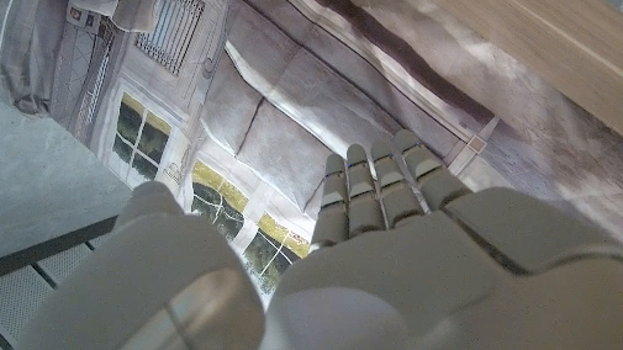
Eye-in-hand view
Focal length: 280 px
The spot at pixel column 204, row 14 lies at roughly 0.68m from the camera.
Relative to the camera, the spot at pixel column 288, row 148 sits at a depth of 0.58m.
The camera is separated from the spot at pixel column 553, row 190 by 0.45m.
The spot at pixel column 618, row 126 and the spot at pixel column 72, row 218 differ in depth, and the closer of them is the spot at pixel column 618, row 126.
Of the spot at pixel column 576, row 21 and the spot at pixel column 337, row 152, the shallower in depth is the spot at pixel column 576, row 21.
